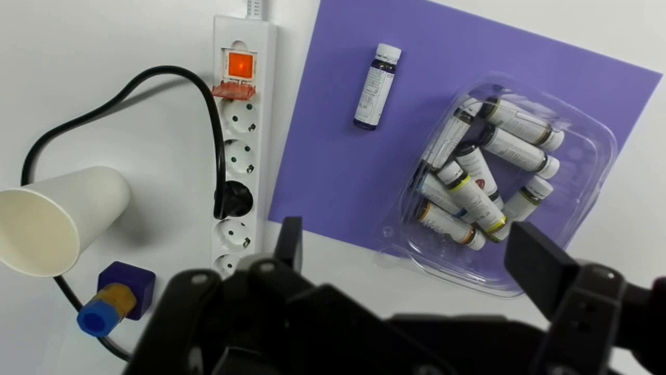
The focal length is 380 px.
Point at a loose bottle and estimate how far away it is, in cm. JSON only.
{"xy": [374, 86], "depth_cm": 35.2}
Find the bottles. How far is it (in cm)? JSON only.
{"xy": [473, 203], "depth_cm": 37.3}
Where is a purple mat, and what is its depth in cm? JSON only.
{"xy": [333, 172], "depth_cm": 40.9}
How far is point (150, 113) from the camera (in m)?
0.40
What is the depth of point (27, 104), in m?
0.40
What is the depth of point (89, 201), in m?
0.37
